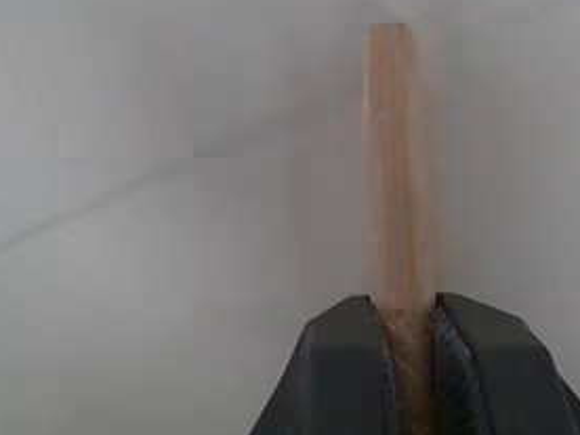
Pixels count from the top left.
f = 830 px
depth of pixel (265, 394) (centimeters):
9.8
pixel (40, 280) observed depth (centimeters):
11.0
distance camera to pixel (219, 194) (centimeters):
11.1
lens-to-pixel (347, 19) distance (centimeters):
11.9
